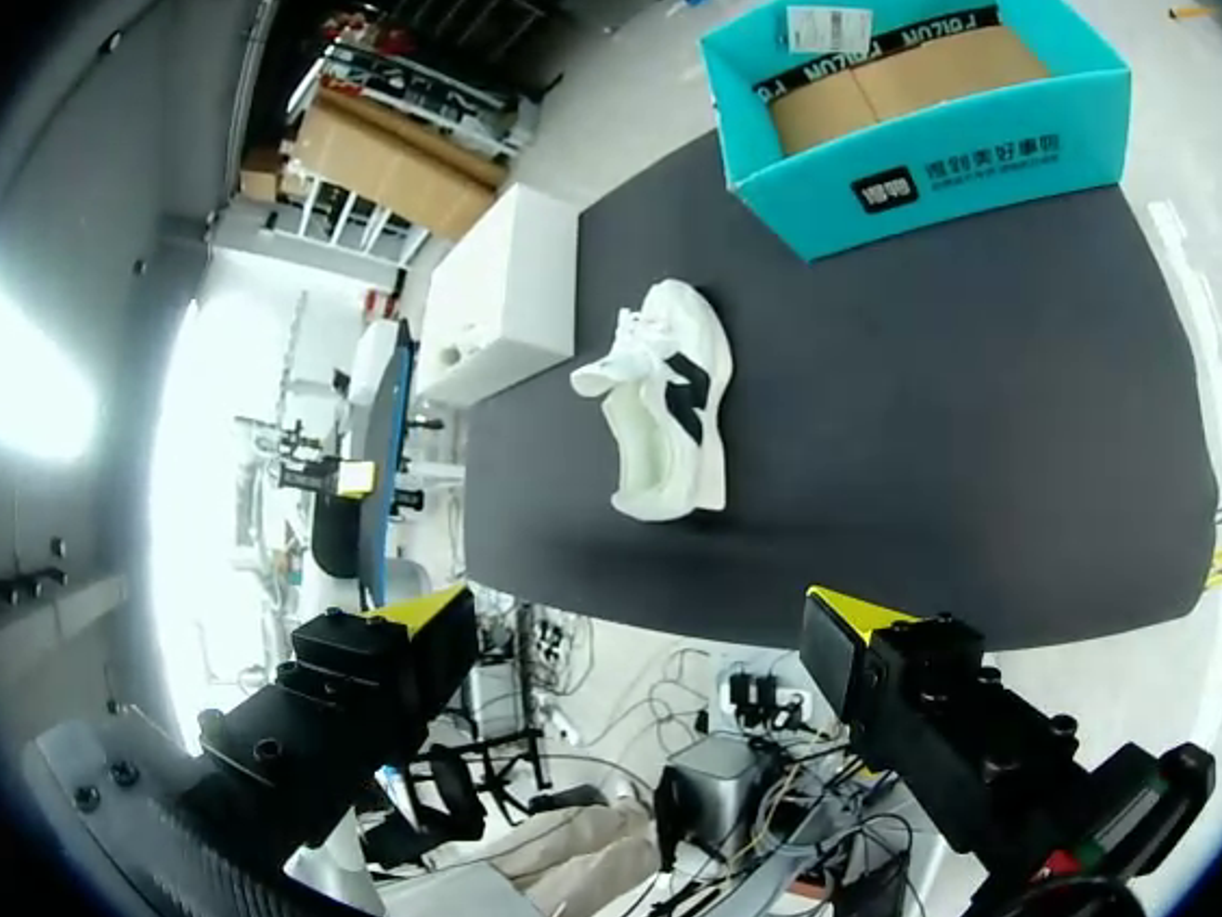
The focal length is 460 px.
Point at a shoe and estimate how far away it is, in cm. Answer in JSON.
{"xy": [664, 402], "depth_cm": 46.9}
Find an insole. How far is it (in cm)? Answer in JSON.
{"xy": [635, 456], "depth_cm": 51.5}
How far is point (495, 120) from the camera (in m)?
3.026
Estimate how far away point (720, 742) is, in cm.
106.4
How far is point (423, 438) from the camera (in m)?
2.925
